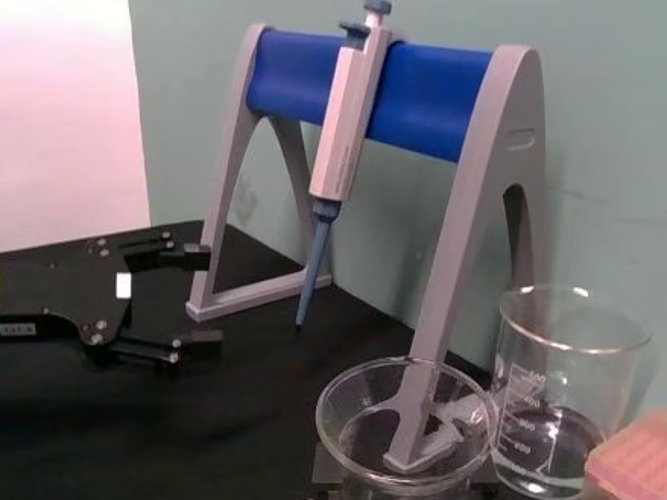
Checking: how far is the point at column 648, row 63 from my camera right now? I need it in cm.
36.3 cm
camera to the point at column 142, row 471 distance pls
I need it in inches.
15.4 in
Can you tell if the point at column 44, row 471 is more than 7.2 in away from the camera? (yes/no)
yes
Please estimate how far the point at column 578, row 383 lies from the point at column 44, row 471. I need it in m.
0.339 m
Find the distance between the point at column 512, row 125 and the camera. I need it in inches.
13.6 in
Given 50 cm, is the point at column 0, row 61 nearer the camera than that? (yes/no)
no
